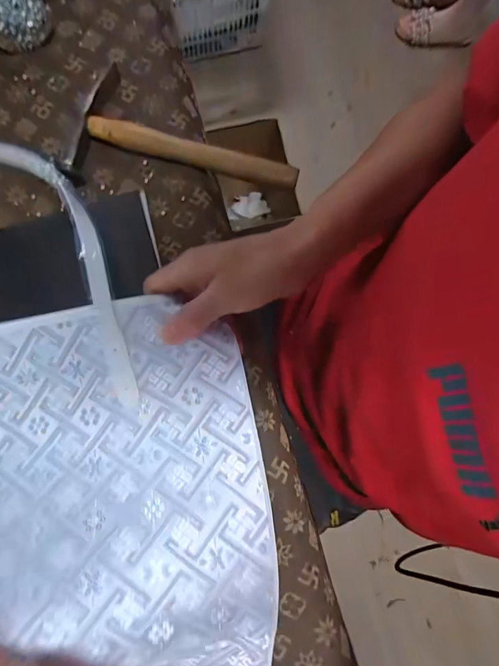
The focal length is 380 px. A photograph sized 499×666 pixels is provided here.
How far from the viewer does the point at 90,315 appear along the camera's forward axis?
297 millimetres

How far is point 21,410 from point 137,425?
0.101 m

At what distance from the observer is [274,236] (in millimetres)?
297

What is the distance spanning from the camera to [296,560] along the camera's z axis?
33.1 centimetres

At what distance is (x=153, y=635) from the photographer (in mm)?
254

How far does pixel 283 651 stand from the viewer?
0.313 metres

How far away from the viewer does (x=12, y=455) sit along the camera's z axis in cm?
30.1

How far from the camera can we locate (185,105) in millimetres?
436

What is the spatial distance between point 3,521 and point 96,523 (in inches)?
2.90

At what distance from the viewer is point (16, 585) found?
0.245m

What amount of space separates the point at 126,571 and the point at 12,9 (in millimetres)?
544

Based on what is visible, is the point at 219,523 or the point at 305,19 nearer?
the point at 219,523

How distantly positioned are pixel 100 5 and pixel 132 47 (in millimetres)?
56

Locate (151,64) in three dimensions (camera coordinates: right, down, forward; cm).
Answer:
(-10.9, -28.9, 42.7)

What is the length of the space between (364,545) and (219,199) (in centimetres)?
99.0

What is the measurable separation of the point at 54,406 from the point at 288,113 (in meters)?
1.264

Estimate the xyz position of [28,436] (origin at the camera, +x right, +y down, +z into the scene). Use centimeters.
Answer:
(-19.0, 9.0, 30.7)

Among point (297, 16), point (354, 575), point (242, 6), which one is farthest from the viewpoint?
point (297, 16)

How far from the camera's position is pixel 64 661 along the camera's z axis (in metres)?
0.234

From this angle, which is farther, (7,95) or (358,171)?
(7,95)

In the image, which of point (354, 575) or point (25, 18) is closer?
point (25, 18)

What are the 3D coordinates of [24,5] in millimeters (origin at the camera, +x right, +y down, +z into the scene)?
(-233, -334, 397)

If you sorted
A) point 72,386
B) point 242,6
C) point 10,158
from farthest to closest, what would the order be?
point 242,6, point 10,158, point 72,386
